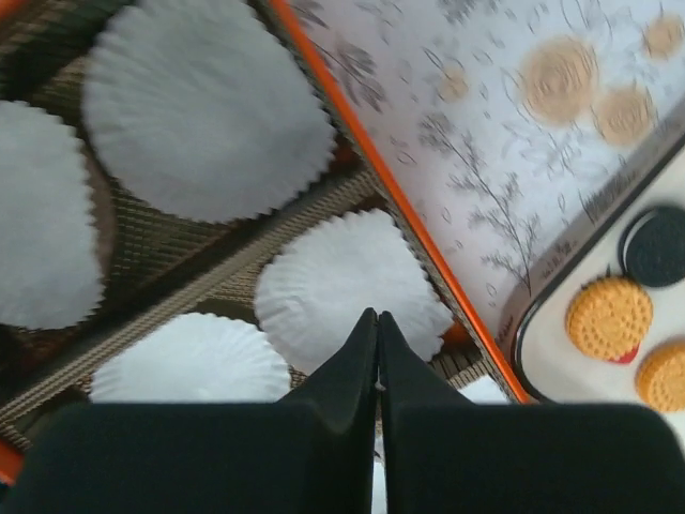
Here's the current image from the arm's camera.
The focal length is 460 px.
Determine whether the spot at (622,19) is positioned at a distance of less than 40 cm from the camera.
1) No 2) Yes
2
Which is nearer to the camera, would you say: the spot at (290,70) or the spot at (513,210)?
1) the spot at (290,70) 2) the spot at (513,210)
1
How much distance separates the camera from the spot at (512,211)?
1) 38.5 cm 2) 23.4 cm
2
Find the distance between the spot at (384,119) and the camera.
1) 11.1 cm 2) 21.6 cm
2
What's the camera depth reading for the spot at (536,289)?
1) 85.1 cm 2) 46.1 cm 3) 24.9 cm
3
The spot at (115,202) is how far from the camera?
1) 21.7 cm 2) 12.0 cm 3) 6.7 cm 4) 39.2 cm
1
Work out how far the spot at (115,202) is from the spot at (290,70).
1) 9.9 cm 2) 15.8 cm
1
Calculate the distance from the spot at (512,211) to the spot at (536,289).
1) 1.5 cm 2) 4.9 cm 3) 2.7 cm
2
